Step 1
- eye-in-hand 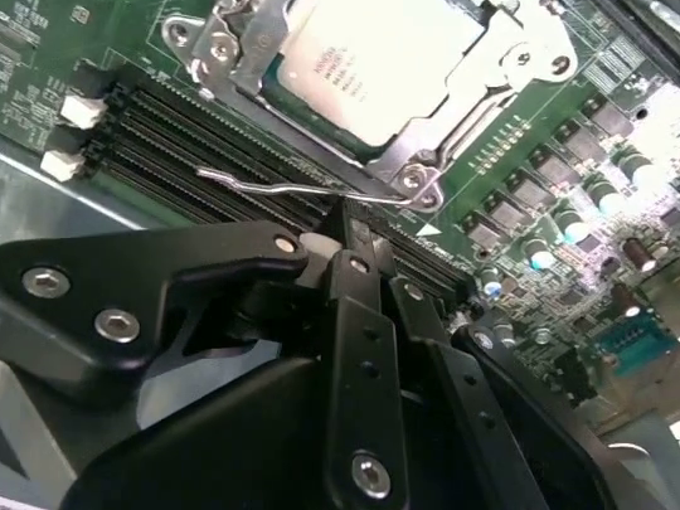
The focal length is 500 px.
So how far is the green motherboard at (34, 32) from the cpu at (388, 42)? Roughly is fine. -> 0.10 m
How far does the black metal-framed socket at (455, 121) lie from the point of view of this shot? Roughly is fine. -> 0.15 m
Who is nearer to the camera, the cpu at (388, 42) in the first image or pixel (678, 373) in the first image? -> the cpu at (388, 42) in the first image
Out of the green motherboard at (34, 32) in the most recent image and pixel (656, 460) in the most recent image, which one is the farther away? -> pixel (656, 460) in the most recent image
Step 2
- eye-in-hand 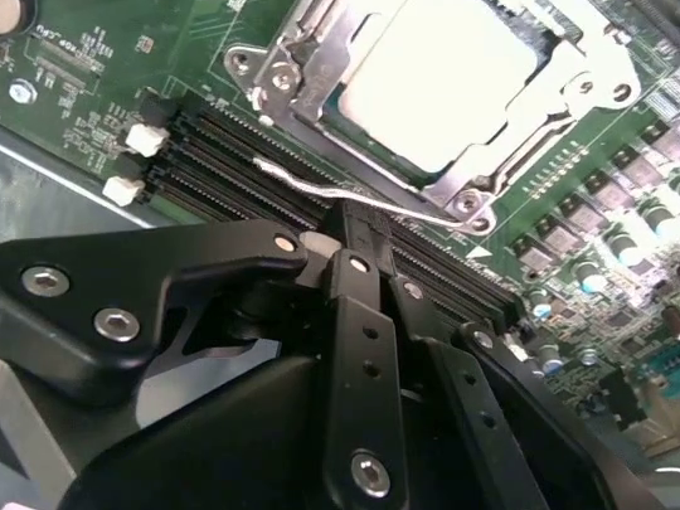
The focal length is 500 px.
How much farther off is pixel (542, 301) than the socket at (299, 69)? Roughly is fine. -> 0.05 m
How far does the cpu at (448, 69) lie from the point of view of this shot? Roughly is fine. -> 0.14 m
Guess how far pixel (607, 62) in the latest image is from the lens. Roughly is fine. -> 0.14 m
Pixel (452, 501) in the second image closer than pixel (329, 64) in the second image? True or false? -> true
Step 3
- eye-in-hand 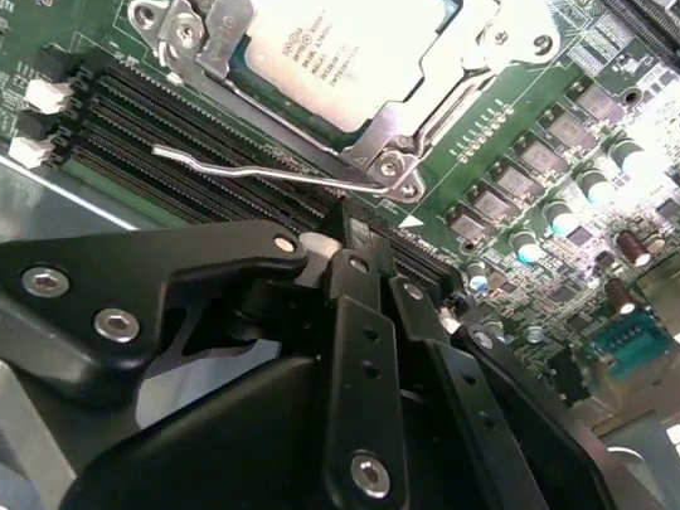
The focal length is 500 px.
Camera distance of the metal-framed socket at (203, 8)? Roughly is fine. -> 0.13 m
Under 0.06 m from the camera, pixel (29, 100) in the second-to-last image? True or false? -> false
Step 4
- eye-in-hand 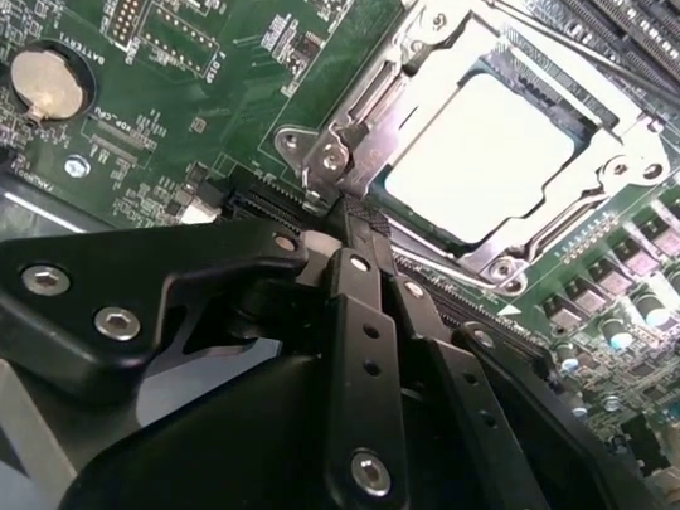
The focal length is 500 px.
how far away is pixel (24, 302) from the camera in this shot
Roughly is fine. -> 0.07 m
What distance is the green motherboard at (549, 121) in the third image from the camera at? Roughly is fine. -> 0.15 m
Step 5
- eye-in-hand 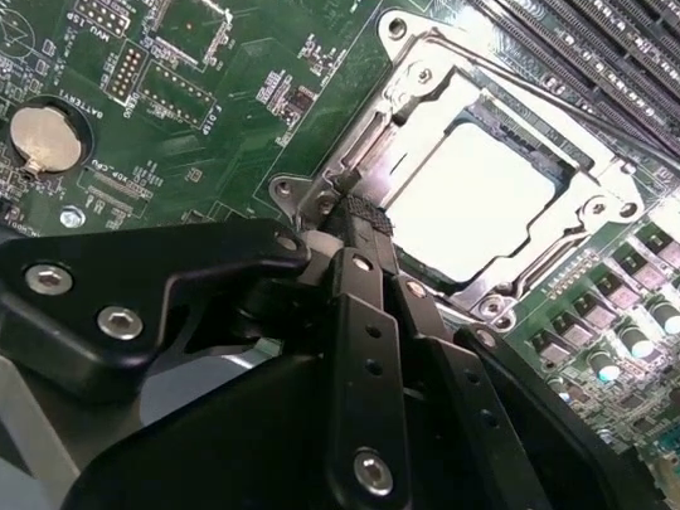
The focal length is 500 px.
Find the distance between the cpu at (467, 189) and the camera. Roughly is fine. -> 0.15 m
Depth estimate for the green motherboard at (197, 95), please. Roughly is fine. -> 0.14 m
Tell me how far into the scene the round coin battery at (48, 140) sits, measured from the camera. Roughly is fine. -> 0.14 m
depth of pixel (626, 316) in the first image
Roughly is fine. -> 0.21 m
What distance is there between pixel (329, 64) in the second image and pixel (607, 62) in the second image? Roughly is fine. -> 0.08 m
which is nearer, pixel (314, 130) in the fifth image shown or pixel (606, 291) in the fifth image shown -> pixel (314, 130) in the fifth image shown
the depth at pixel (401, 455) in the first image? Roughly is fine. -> 0.07 m
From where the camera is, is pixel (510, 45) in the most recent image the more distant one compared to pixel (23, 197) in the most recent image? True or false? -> false
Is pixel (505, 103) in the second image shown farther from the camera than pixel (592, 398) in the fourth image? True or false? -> false
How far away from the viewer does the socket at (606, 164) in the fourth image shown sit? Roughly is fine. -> 0.15 m
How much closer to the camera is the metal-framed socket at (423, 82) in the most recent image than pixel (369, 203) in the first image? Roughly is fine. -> 0.04 m
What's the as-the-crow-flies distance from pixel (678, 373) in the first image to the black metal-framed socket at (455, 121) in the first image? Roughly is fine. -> 0.13 m
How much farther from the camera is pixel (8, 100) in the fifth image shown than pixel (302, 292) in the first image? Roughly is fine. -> 0.03 m
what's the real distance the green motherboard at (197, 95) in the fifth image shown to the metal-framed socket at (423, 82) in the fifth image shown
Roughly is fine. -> 0.06 m
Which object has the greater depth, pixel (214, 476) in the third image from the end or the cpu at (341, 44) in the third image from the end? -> the cpu at (341, 44) in the third image from the end
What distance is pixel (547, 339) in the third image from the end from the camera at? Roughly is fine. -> 0.21 m
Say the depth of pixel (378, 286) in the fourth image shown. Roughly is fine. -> 0.12 m
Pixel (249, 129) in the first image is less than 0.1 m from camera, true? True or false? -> false
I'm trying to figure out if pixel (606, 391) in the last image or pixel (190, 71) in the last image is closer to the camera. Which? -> pixel (190, 71) in the last image
